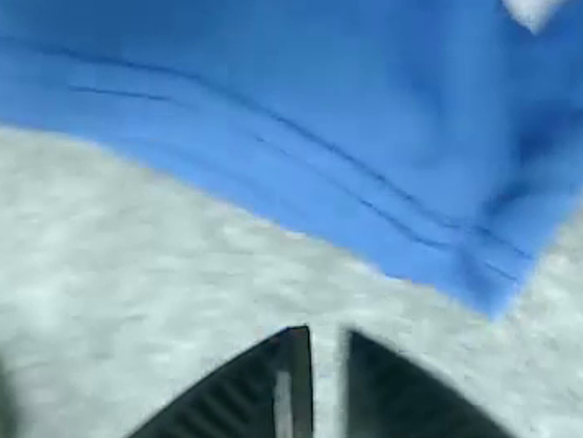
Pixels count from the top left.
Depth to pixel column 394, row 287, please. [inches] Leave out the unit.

7.8

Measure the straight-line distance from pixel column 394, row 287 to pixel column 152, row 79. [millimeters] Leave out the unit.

81

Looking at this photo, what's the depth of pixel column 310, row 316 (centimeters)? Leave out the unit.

20.3

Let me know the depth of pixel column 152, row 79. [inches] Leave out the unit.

7.0

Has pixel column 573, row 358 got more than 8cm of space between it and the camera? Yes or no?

Yes.

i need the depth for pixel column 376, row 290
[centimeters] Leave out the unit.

19.8

